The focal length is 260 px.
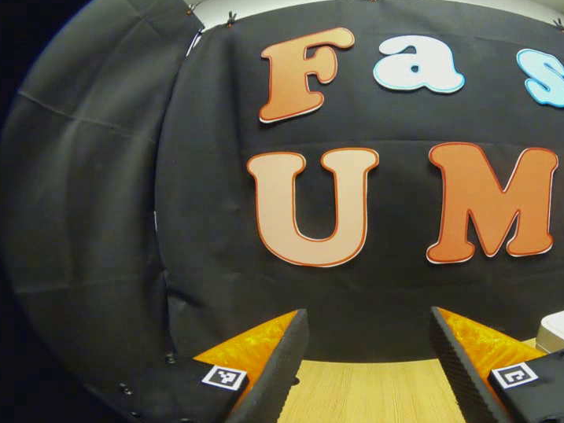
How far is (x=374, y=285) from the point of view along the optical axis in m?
0.392

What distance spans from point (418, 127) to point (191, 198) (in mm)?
468

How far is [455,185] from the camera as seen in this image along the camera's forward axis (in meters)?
0.346

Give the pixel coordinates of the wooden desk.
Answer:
(366, 419)

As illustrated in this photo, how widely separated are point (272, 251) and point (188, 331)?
331 mm

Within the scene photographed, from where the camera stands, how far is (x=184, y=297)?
0.517 meters

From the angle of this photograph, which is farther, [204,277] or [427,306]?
[204,277]

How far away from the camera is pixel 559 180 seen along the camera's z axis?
0.254 m

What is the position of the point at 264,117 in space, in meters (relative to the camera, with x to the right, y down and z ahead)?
(-0.044, -0.205, 0.466)

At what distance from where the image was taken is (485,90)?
1.031 feet

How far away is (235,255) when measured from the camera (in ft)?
1.584

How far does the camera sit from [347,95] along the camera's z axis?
41.5 cm

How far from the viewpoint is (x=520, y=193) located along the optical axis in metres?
0.296

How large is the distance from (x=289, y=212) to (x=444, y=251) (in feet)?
0.917

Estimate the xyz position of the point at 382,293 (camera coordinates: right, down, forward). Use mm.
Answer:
(164, 164, 387)

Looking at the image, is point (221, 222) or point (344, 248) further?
point (221, 222)

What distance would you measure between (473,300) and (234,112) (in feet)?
2.082
